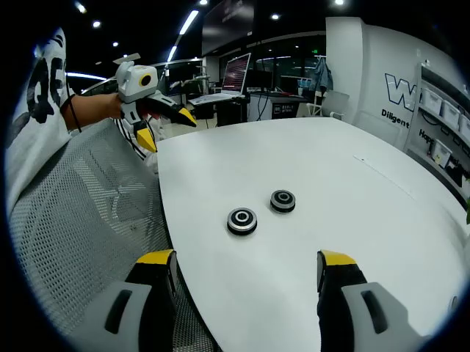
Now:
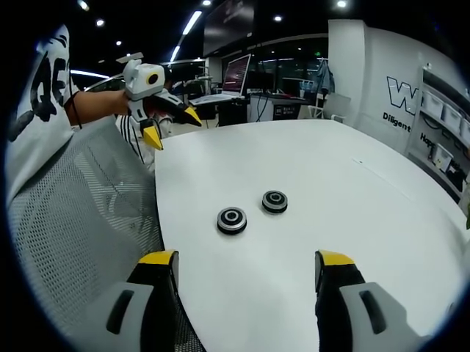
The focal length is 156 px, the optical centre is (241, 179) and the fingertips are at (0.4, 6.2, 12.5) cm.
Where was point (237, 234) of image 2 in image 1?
[247, 235]
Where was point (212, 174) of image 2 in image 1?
[217, 174]
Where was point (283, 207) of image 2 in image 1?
[291, 207]
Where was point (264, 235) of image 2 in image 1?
[273, 235]
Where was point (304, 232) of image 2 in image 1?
[311, 231]
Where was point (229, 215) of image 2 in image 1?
[239, 216]
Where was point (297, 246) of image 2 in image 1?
[301, 246]
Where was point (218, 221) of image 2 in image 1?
[228, 222]
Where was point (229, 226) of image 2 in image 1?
[240, 227]
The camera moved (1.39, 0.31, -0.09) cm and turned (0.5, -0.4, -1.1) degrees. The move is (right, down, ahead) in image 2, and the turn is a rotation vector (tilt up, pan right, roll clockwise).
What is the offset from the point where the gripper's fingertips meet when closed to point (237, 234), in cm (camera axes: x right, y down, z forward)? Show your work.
In image 1: (247, 235)
Lens distortion: small
Without the rotation = (247, 235) rotated by (-0.5, 0.4, 1.1) degrees = (247, 237)
Parallax in x = 247 - 237 = 10 px
Pixels from centre = 247 - 241 = 6 px
Depth = (focal length · move right - pixels from centre · move ahead) / parallax = (156 · 1.39 - 6 · (-0.09)) / 10 = (216.84 - (-0.54)) / 10 = 217.38 / 10 = 21.7 cm
Right of the camera ≈ -0.5 cm
Down from the camera ≈ 8.0 cm
From the fingertips = (right, down, depth) - fingertips = (-0.5, 8.0, 21.7) - (0.4, 6.2, 12.5) = (-0.9, 1.8, 9.2) cm
Between the fingers? no
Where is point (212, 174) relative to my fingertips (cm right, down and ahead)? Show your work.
In image 1: (217, 174)
Lens distortion: small
Without the rotation = (217, 174) rotated by (-0.5, 0.4, 1.1) degrees = (218, 175)
Parallax in x = 218 - 212 = 6 px, too small to triangulate
Depth ≈ 34.4 cm
Right of the camera ≈ -6.4 cm
Down from the camera ≈ -1.3 cm
From the fingertips = (right, down, depth) - fingertips = (-6.4, -1.3, 34.4) - (0.4, 6.2, 12.5) = (-6.8, -7.5, 21.9) cm
Between the fingers? no
